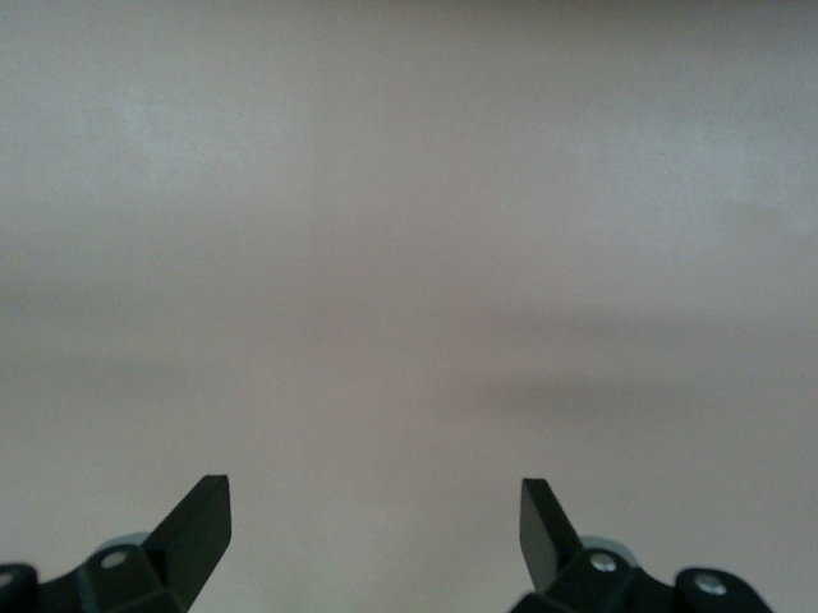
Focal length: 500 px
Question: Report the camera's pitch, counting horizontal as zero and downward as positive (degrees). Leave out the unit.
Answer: 78

